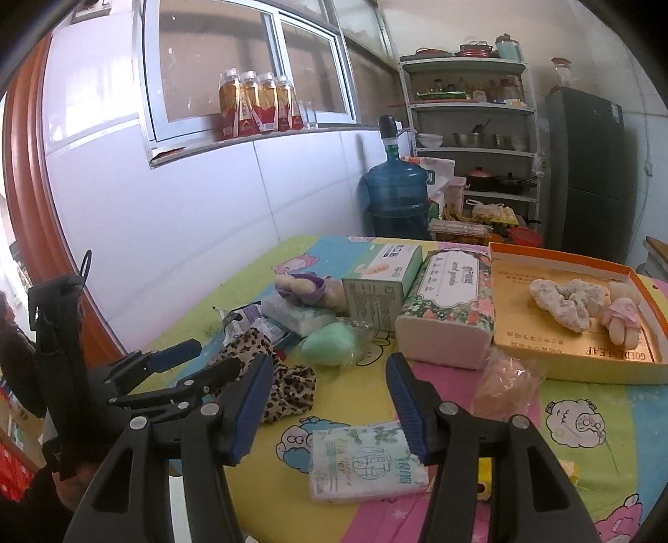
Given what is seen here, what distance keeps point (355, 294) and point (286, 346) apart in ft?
0.323

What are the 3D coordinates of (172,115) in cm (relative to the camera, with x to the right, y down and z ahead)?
(-34.6, -38.4, 37.8)

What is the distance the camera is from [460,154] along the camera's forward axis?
170.4cm

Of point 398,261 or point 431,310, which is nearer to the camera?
point 431,310

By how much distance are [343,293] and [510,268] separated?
0.265 metres

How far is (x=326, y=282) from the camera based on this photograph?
10.54 inches

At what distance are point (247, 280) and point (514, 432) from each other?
46.5 centimetres

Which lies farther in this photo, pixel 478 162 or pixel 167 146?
pixel 478 162

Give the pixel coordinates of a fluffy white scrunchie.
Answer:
(560, 303)

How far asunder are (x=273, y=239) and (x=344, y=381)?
0.469 metres

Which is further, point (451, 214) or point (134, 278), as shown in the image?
point (451, 214)

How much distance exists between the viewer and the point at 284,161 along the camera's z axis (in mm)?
606

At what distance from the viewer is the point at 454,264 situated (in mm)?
251

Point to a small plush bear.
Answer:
(622, 318)

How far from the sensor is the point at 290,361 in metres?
0.264

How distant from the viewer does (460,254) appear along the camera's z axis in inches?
10.56

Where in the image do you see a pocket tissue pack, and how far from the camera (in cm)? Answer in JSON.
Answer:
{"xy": [368, 460], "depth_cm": 13.8}

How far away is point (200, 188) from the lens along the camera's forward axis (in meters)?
0.418

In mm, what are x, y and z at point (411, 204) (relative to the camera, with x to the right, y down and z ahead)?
(323, -352, 950)

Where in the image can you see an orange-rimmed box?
(585, 359)

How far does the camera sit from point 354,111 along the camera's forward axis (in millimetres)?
1051
